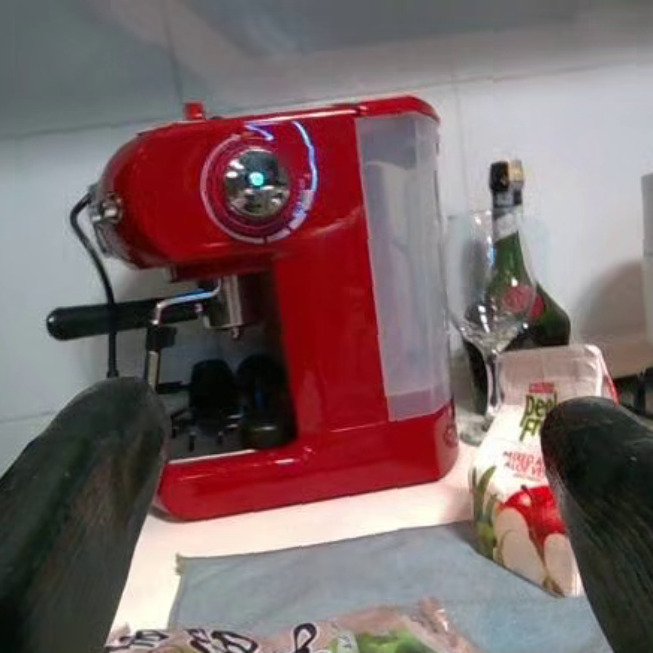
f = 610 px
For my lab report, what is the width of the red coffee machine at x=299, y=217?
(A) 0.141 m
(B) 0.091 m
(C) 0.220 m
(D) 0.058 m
C
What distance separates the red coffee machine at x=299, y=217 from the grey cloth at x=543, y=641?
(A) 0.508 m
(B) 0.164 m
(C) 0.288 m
C
